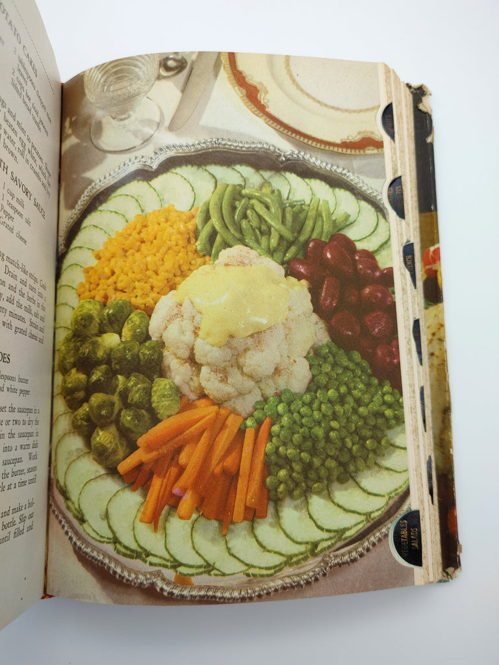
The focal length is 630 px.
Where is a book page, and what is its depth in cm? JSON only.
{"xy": [147, 267], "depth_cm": 24.4}
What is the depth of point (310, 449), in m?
0.238
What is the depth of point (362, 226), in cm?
25.3
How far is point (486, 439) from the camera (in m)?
0.251
